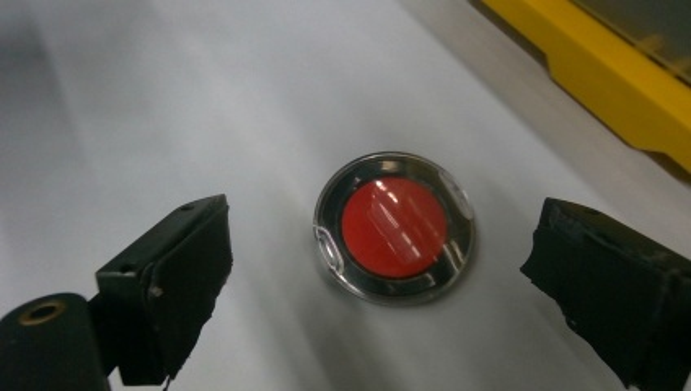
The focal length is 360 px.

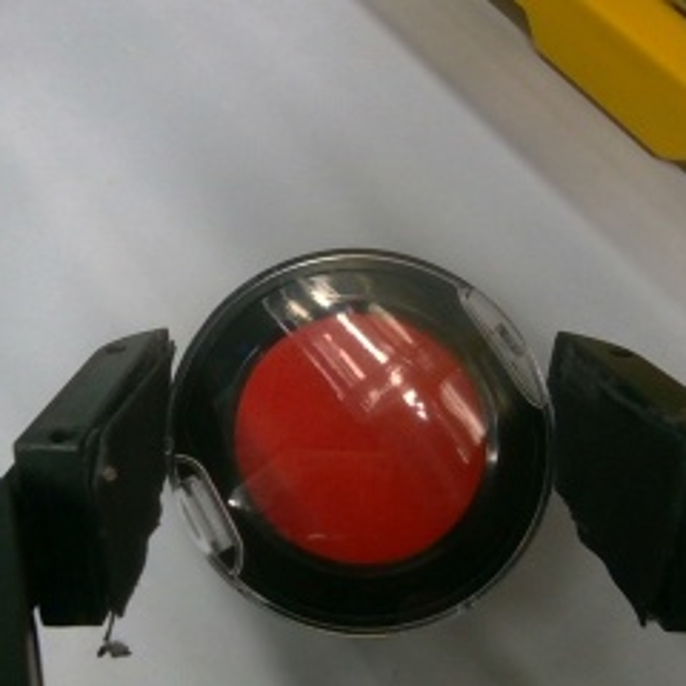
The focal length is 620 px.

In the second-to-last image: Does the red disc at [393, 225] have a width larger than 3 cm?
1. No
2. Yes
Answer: 2
